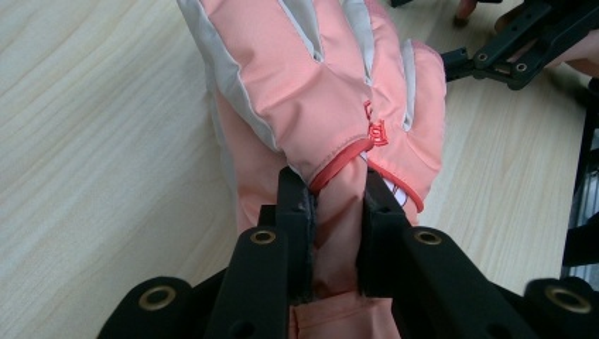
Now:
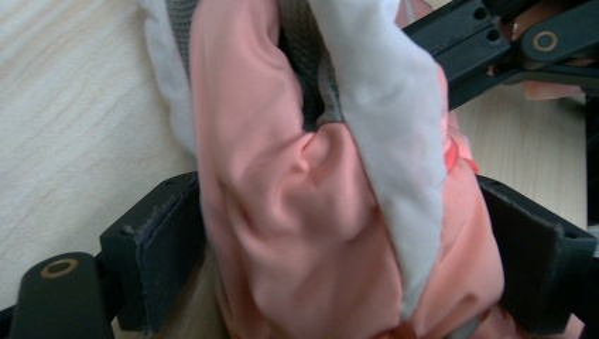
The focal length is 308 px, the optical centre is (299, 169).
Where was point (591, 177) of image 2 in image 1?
[578, 210]
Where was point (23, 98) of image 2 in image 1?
[152, 144]
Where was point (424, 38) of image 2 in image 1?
moved
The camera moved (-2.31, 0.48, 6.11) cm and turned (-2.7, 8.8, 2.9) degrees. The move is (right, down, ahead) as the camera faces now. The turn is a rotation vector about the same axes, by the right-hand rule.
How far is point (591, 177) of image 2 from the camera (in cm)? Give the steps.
In image 1: (578, 210)
Lens distortion: small
With the camera's turn undone = (578, 210) rotated by (2.7, -8.8, -2.9) degrees = (502, 180)
Parallax in x = 502 - 591 = -89 px
Pixels from centre = 502 - 299 = 203 px
Depth = (focal length * move right - pixels from centre * move ahead) / parallax = (308 * (-2.31) - 203 * 6.11) / (-89) = (-711.48 - 1240.33) / (-89) = -1951.81 / (-89) = 21.9 cm
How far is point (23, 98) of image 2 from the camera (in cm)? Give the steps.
In image 1: (152, 144)
Lens distortion: small
With the camera's turn undone = (152, 144) rotated by (2.7, -8.8, -2.9) degrees = (86, 136)
Parallax in x = 86 - 23 = 63 px
Pixels from centre = 86 - 299 = -213 px
Depth = (focal length * move right - pixels from centre * move ahead) / parallax = (308 * (-2.31) - (-213) * 6.11) / 63 = (-711.48 - (-1301.43)) / 63 = 589.95 / 63 = 9.4 cm
